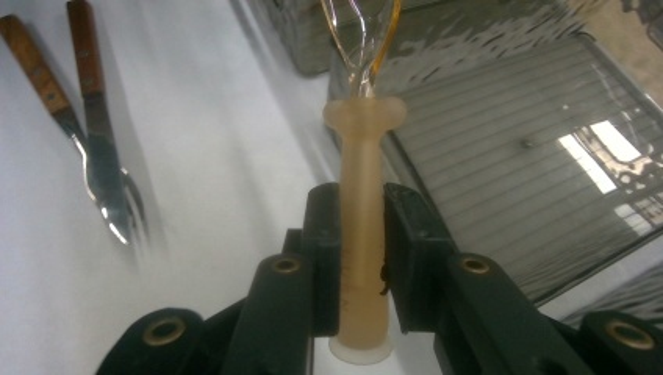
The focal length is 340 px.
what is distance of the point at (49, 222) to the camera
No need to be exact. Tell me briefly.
Roughly 198 millimetres.
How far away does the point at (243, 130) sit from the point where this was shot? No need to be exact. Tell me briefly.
Roughly 233 millimetres from the viewpoint.
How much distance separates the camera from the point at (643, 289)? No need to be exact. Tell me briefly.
Depth: 212 millimetres.
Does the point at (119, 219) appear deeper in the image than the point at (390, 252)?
Yes
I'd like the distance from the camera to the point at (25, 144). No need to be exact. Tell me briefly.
215 millimetres.
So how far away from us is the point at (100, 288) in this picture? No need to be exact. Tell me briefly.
I'd estimate 186 millimetres.
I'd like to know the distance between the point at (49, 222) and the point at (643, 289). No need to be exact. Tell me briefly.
Close to 364 millimetres.
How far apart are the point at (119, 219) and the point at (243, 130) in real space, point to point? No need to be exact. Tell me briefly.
~94 millimetres
